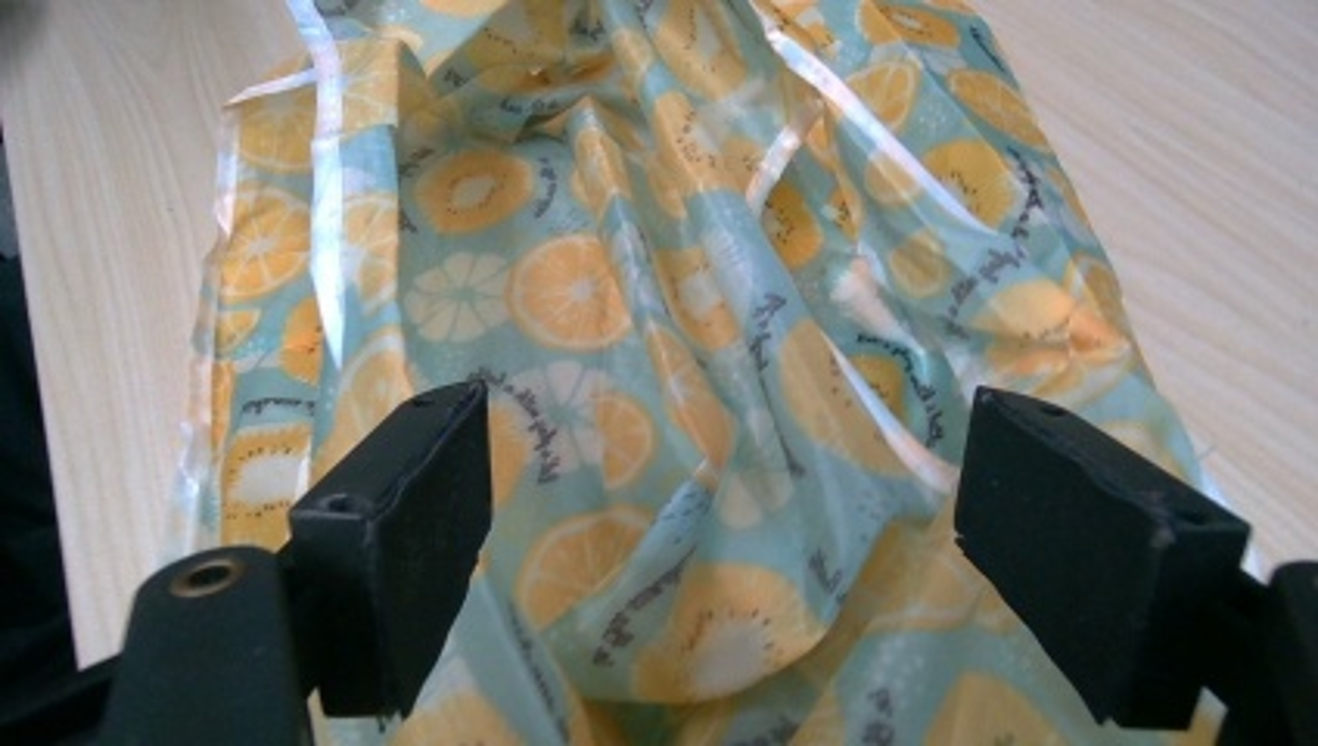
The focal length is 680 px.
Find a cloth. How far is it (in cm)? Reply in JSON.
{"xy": [700, 216], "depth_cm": 20.1}
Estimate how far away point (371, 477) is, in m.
0.070
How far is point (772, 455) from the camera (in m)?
0.173
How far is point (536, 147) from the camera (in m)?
0.284
